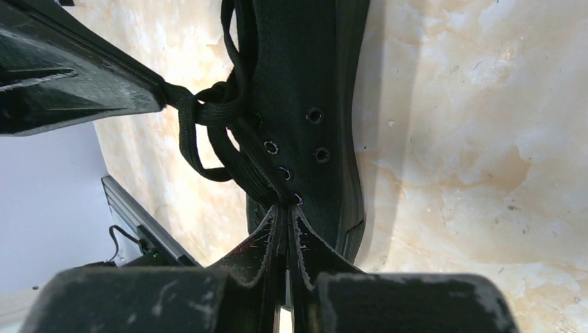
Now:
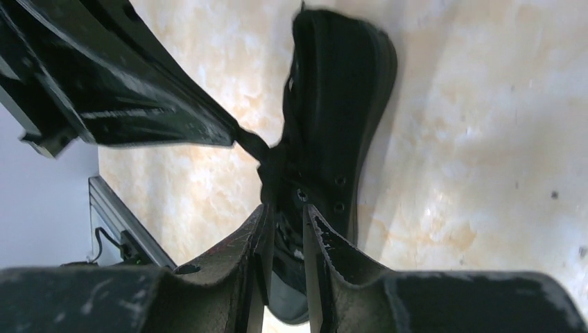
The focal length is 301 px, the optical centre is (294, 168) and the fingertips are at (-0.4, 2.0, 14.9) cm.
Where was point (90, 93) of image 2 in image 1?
out of view
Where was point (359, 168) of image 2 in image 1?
[347, 102]
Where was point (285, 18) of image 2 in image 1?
out of view
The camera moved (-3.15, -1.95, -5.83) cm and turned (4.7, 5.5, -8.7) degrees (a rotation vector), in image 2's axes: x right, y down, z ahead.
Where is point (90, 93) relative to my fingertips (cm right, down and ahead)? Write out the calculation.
Same point in image 1: out of view, so can't triangulate
Estimated depth ≈ 16.1 cm
Right of the camera ≈ -11.1 cm
Down from the camera ≈ -4.1 cm
Offset = (right, down, depth) - fingertips = (-11.1, -4.1, 16.1) - (-0.4, 2.0, 14.9) = (-10.7, -6.1, 1.2) cm
Between the fingers? no
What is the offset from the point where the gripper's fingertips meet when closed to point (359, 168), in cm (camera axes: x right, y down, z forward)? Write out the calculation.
Same point in image 1: (347, 102)
Lens distortion: small
Corrected for the turn = (347, 102) rotated by (-4.7, -5.5, 8.7) degrees = (324, 134)
Shift in x = 324 - 359 = -35 px
Pixels from centre = 324 - 294 = 30 px
Depth = (focal length · move right - pixels from centre · move ahead) / shift = (301 · (-3.15) - 30 · (-5.83)) / (-35) = (-948.15 - (-174.9)) / (-35) = -773.25 / (-35) = 22.1 cm
Right of the camera = (x - centre x) · depth / focal length = (359 - 294) · 22.1 / 301 = 4.8 cm
Down from the camera = (y - centre y) · depth / focal length = (168 - 168) · 22.1 / 301 = 0.0 cm
Offset = (right, down, depth) - fingertips = (4.8, 0.0, 22.1) - (-0.4, 2.0, 14.9) = (5.2, -2.0, 7.2) cm
Between the fingers? no
